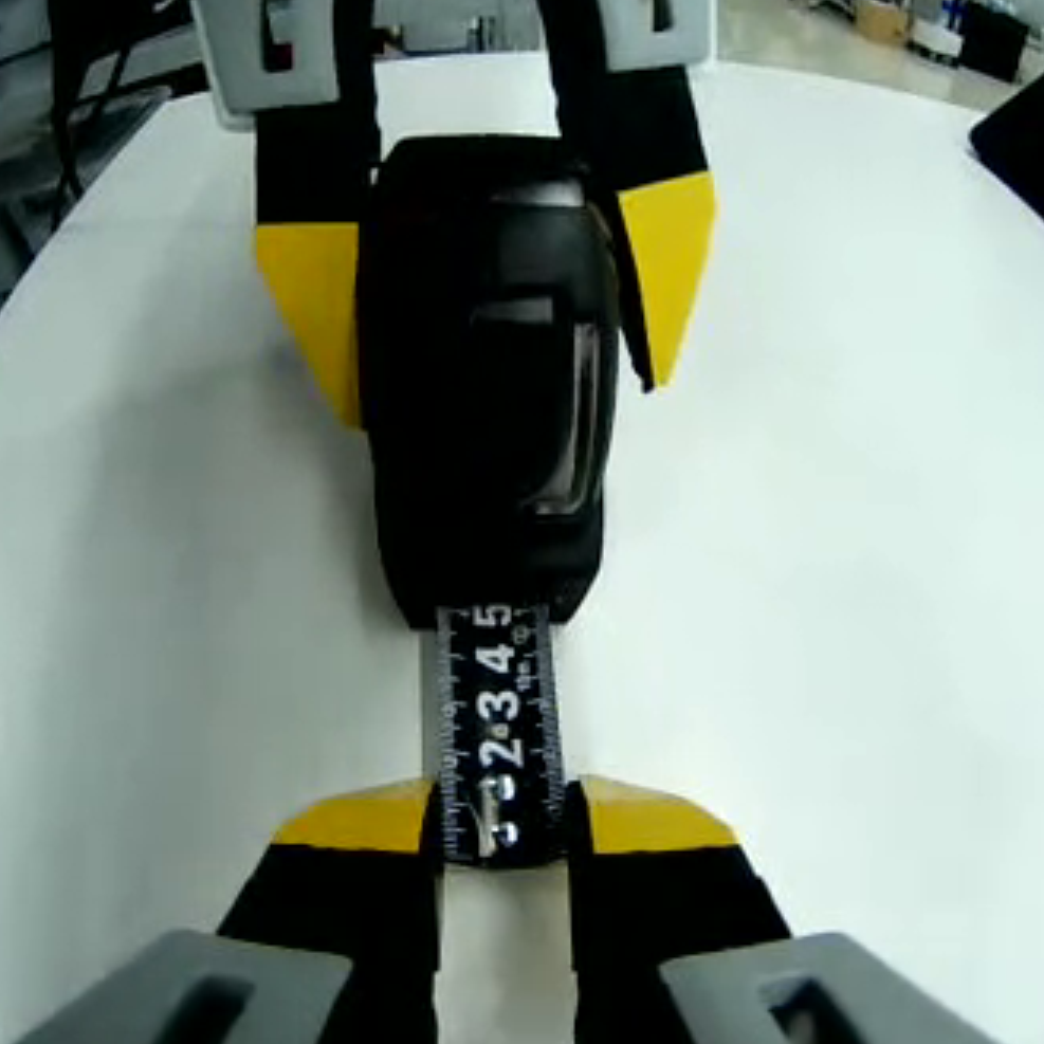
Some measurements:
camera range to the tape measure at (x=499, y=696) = 12.7 cm
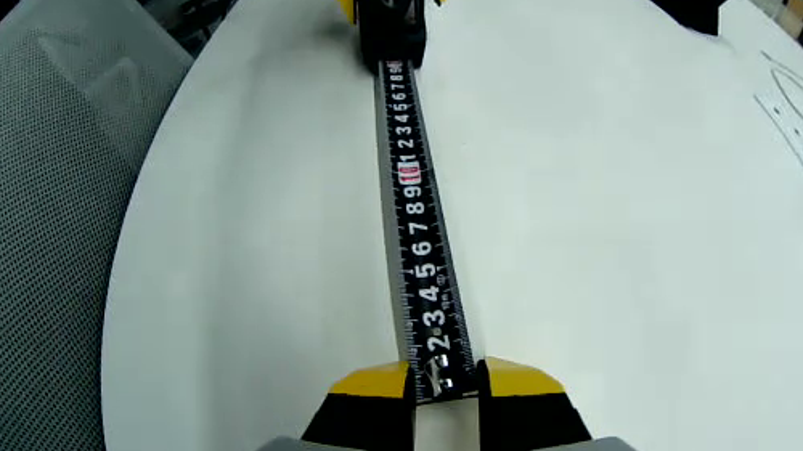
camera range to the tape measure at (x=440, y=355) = 11.7 cm
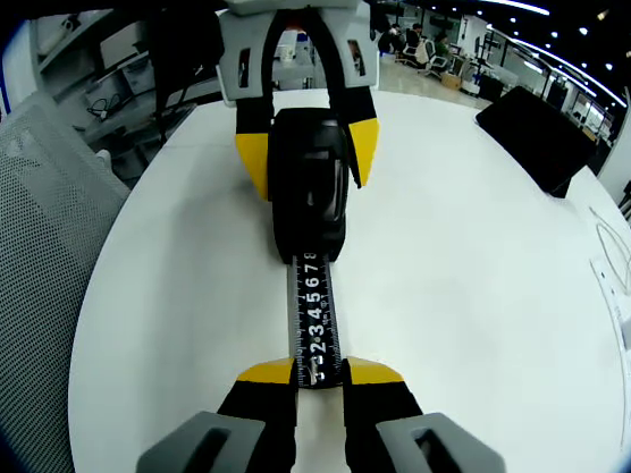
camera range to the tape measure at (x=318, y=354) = 11.9 cm
